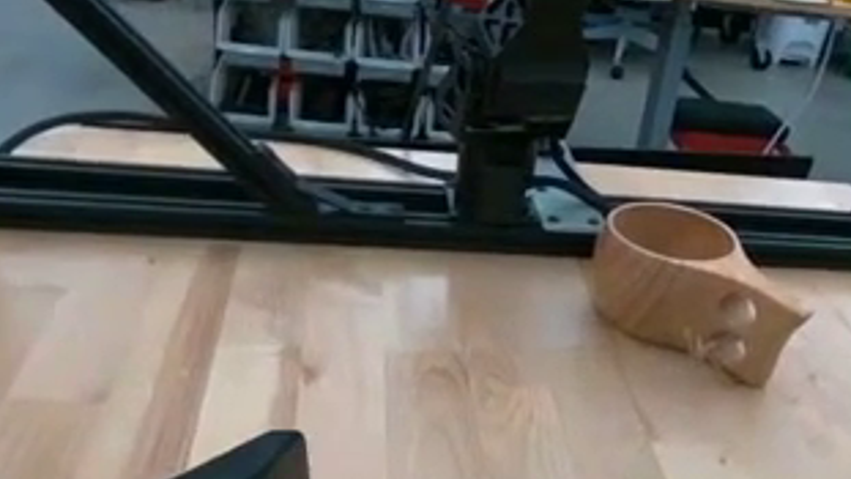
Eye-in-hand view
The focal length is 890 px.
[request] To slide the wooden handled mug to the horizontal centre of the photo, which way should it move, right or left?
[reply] left
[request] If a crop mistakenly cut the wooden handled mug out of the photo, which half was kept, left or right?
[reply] left
